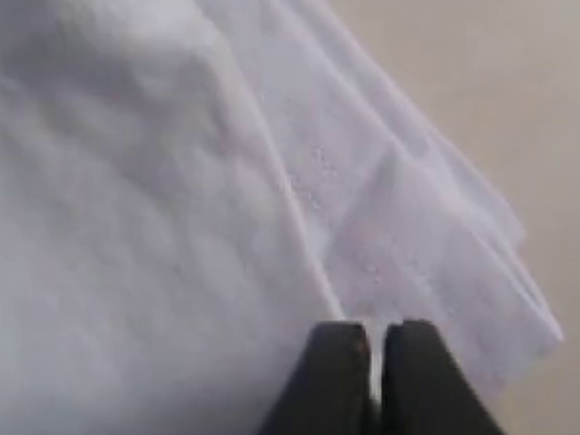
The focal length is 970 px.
The point at (575, 223) lies at roughly 20 cm from the camera.
In this photo, of the point at (360, 87) and the point at (362, 408), the more distant one is the point at (360, 87).
The 3D distance between the point at (347, 130) and the point at (360, 87) comes to 1 cm.
In camera coordinates, the point at (561, 376) has a depth of 20 cm.
Ranking the point at (398, 420) and the point at (347, 130) by depth, the farther comes out as the point at (347, 130).
